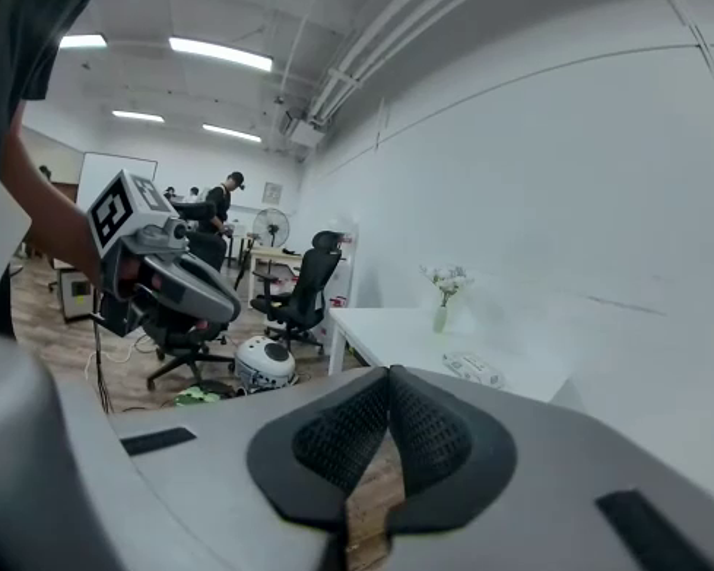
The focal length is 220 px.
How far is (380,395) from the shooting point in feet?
0.347

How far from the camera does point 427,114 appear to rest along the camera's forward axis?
149.3cm

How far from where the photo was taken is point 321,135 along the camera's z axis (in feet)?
12.266

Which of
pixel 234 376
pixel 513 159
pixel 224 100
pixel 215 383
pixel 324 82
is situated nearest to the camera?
pixel 513 159

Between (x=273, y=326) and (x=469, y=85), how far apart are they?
302.1cm

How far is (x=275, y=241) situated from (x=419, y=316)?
4.451 m

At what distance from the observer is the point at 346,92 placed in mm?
2199

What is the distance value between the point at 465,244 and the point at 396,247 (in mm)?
707

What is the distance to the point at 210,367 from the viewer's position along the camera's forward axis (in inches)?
71.07

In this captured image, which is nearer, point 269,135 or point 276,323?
point 276,323

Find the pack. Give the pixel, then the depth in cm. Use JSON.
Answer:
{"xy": [472, 367], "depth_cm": 66.3}

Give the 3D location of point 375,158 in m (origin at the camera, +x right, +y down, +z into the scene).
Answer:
(0.189, -1.418, 2.218)

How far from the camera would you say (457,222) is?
1.246 meters

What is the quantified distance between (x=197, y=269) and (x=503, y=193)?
129.7cm

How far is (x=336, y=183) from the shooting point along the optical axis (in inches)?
128.07

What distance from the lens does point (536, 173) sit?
784 millimetres

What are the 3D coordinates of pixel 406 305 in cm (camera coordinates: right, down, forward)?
(37.8, 16.2, 167.4)

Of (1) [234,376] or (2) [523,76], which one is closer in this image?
(2) [523,76]
